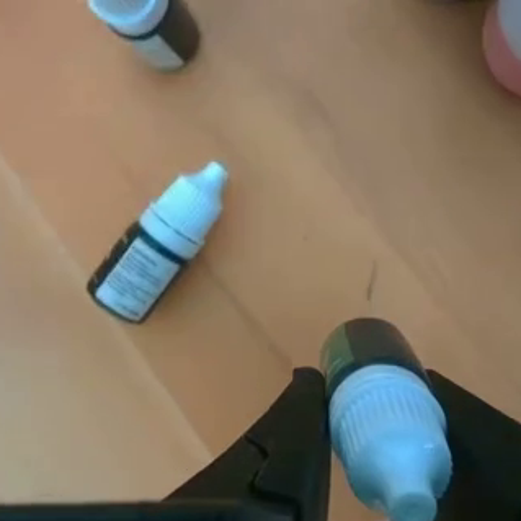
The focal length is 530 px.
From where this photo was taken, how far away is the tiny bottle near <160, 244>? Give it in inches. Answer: It's 5.5 inches away.
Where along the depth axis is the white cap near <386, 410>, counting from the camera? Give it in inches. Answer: I'd say 3.1 inches.
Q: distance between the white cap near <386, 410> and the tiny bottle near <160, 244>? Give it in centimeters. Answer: Somewhere around 8.4 centimeters.
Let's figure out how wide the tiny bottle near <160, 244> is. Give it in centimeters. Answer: Looks like 1.7 centimeters.
